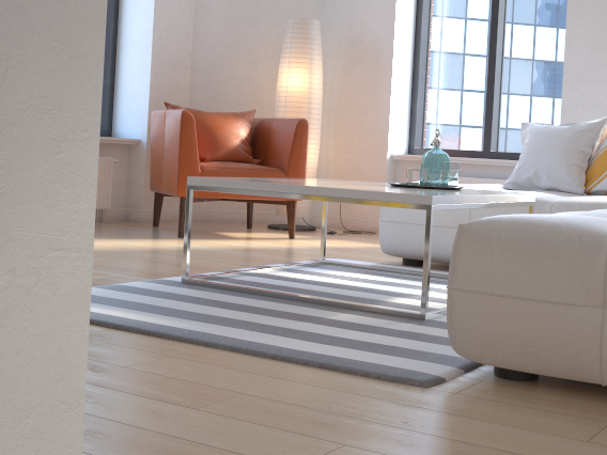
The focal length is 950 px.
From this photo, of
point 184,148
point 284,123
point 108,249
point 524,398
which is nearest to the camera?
point 524,398

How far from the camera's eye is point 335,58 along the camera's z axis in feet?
23.8

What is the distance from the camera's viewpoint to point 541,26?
22.5 ft

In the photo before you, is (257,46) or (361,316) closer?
(361,316)

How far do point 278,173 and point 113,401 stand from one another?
4.06m

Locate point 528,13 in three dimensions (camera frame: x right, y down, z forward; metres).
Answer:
(1.67, -1.59, 6.90)

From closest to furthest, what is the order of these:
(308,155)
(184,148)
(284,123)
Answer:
(184,148)
(284,123)
(308,155)

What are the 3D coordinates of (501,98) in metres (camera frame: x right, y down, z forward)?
(1.49, -0.97, 7.04)

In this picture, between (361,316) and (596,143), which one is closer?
(361,316)

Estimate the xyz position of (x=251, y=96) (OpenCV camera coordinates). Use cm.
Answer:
(-40, -101, 726)

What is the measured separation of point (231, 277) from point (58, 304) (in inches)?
132

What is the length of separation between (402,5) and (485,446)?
556 centimetres

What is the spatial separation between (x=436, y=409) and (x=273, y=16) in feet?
18.0

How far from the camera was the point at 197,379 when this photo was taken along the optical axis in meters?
2.35

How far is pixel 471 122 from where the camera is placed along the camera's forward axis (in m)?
7.18

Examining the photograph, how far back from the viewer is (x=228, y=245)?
562 centimetres

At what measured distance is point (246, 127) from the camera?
6.44 metres

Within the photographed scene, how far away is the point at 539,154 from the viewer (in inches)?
205

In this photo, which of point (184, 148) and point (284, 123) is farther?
point (284, 123)

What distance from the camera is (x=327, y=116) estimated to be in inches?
288

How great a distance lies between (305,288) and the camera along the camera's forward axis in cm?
390

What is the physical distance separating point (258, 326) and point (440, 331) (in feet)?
1.95

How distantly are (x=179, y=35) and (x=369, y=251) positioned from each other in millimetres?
2420
